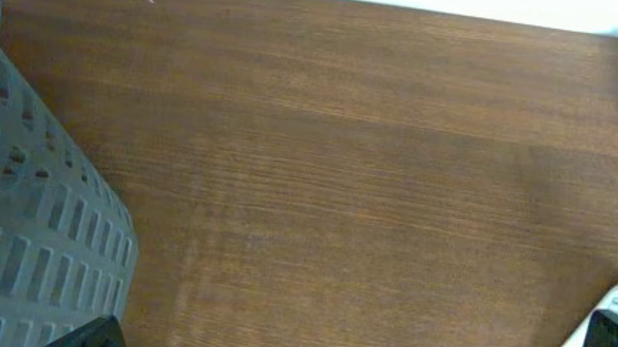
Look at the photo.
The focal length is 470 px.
**Question:** Judging from the image, how far is the spot at column 422, row 72 from the spot at column 577, row 321 (centimetres)?
**Answer:** Estimated: 27.9 cm.

**Question:** Can you measure the spot at column 188, row 251 to the spot at column 508, row 255 (centimetres)?
**Answer:** Just about 28.7 cm.

**Question:** What distance is the spot at column 468, row 40 from the camera at (centimetres)?
**Answer:** Close to 49.1 cm.

**Question:** Say the depth of the spot at column 538, row 341. Give it in centimetres.
**Answer:** Approximately 37.5 cm.

**Question:** Of the spot at column 422, row 72 and the spot at column 508, row 255, is the latter farther from the camera? (yes/no)
**Answer:** no

**Question:** Need depth of the spot at column 188, row 251 from the camera. Give it in centimetres.
**Answer:** Estimated at 42.6 cm.

**Question:** Check whether the distance from the camera to the spot at column 220, row 192 is below 70 cm. (yes/no)
**Answer:** yes

